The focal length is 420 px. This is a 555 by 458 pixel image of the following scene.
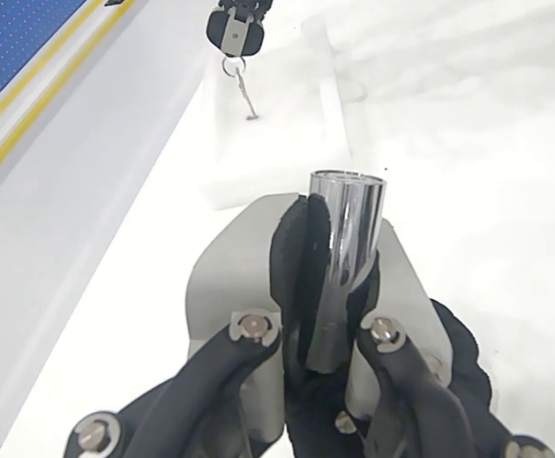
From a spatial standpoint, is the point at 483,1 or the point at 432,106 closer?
the point at 432,106

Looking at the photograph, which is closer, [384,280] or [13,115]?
[384,280]

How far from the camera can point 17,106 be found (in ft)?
7.300

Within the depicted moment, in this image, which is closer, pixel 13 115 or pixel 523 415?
pixel 523 415

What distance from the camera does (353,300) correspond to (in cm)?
10.8

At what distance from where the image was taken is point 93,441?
7.5 centimetres

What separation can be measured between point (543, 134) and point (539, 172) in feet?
0.163

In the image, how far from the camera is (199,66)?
1.907m

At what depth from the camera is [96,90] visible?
6.771ft

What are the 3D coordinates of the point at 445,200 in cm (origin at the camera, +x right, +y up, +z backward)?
(15.6, 2.6, -38.5)

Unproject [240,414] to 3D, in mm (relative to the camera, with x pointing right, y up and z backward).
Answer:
(-7, -37, -85)

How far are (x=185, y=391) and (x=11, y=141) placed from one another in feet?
7.729

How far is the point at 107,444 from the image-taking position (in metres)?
0.075

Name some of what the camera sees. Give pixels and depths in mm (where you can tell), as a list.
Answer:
- shallow white foam tray (284, 145)
- black-sleeved cable lock (345, 202)
- small silver metal key (245, 95): 492 mm
- white bench (551, 198): 352 mm

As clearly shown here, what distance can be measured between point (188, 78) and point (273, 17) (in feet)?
4.284

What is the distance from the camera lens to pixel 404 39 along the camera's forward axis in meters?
0.541

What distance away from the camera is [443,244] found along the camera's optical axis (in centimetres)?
35.9

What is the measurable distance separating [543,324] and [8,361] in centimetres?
140.6
